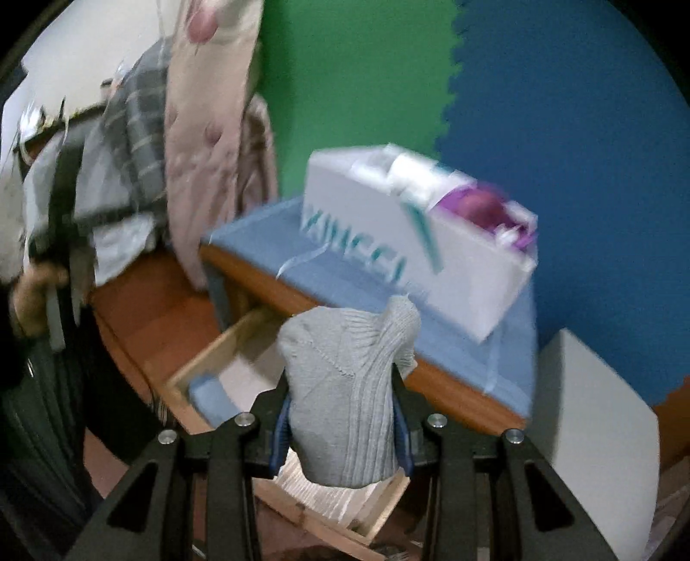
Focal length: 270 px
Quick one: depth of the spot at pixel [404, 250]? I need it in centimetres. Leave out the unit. 28.5
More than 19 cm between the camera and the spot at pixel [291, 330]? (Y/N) N.
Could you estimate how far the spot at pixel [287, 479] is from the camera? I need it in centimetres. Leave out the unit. 32.0
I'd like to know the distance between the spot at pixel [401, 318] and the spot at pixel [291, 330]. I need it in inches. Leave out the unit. 1.9
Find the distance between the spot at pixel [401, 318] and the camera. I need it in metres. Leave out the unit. 0.113
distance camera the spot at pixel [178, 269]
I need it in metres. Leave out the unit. 0.959
